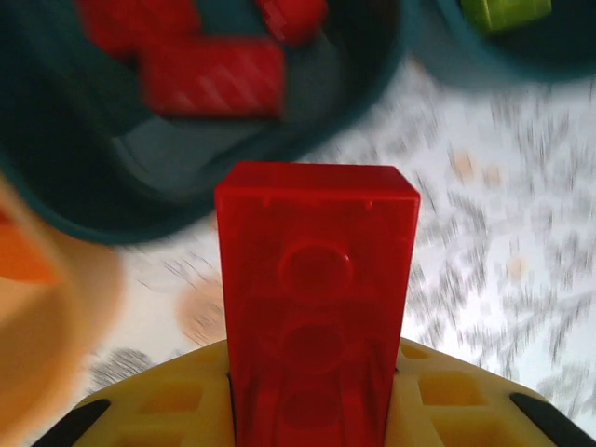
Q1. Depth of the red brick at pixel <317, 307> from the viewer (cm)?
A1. The picture puts the red brick at pixel <317, 307> at a depth of 6.1 centimeters.

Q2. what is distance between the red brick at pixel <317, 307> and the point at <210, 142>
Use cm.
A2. The Euclidean distance from the red brick at pixel <317, 307> to the point at <210, 142> measures 15.1 centimeters.

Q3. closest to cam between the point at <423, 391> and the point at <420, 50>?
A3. When the point at <423, 391> and the point at <420, 50> are compared by distance to the camera, the closer is the point at <423, 391>.

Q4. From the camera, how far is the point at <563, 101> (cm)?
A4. Measured from the camera, the point at <563, 101> is 20.0 centimeters away.

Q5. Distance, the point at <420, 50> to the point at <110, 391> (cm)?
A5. The distance from the point at <420, 50> to the point at <110, 391> is 19.1 centimeters.

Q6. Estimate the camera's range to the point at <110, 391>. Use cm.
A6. Seen from the camera, the point at <110, 391> lies at a depth of 6.6 centimeters.

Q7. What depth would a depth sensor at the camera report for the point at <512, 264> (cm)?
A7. The point at <512, 264> has a depth from the camera of 20.7 centimeters.

